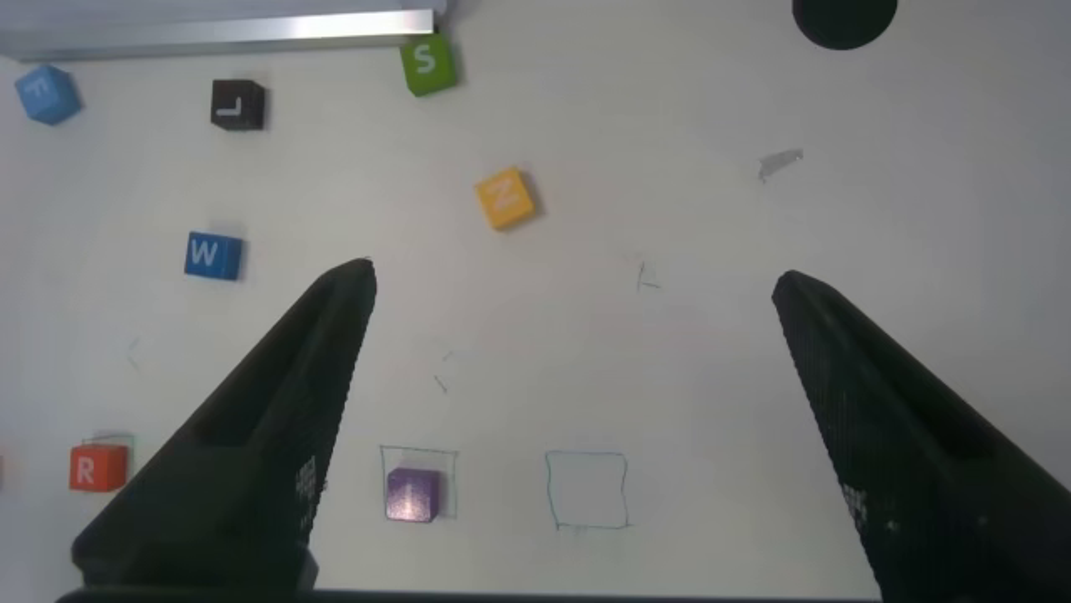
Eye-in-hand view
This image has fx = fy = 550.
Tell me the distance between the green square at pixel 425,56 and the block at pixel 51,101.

Approximately 27.5 cm.

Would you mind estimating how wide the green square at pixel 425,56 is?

Approximately 3.1 cm.

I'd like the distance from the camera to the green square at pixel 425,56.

Approximately 34.1 cm.

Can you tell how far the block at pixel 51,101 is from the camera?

Approximately 37.9 cm.

